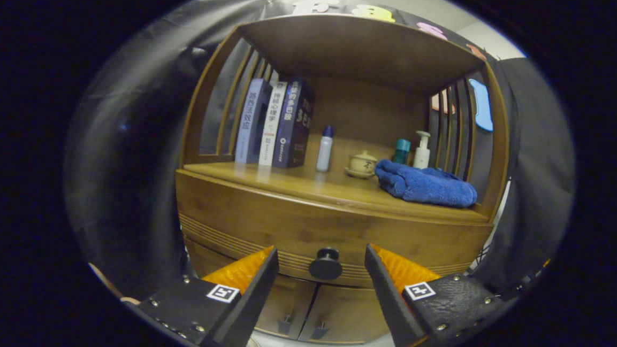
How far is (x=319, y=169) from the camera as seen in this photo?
18.43 inches

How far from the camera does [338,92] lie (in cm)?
53.7

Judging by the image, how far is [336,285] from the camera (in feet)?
0.701

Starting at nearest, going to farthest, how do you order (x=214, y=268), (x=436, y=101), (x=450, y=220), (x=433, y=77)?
1. (x=450, y=220)
2. (x=214, y=268)
3. (x=433, y=77)
4. (x=436, y=101)

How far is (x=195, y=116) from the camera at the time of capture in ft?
0.826

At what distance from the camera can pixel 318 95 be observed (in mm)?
550

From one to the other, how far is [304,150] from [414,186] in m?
0.379

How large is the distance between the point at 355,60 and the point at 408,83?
195 millimetres

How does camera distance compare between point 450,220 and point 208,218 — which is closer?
point 450,220

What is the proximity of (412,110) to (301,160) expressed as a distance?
1.422 ft

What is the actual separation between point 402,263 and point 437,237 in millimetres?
135

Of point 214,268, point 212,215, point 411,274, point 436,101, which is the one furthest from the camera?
point 436,101

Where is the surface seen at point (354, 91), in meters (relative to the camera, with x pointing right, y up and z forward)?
(0.150, 0.328, 0.526)

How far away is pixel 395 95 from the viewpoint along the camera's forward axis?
49.9 cm

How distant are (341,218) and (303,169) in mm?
271

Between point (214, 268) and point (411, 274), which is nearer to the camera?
point (411, 274)

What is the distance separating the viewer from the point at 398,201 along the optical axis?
0.769 ft

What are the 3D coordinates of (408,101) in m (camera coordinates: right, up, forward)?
(0.337, 0.297, 0.491)

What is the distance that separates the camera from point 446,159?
0.349 m

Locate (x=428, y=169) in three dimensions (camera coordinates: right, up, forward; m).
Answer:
(0.286, 0.015, 0.351)

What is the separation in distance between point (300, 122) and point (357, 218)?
1.132 feet

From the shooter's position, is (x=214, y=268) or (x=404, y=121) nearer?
(x=214, y=268)

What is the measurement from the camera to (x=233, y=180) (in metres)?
0.236
